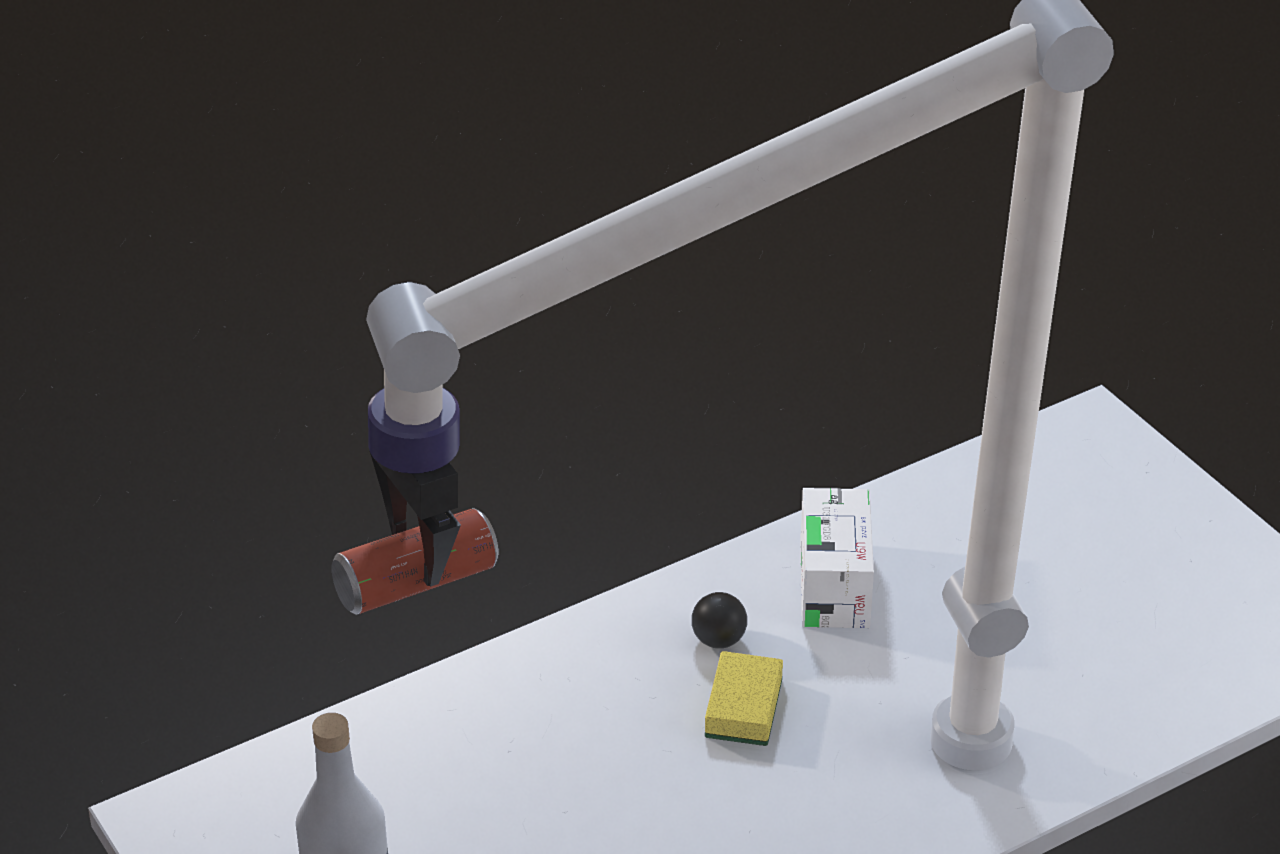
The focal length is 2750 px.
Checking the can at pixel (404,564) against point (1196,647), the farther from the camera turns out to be point (1196,647).
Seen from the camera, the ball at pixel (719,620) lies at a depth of 2.74 m.
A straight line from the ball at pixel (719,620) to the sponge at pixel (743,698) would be 0.09 m long.
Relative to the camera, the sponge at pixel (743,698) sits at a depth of 2.68 m.
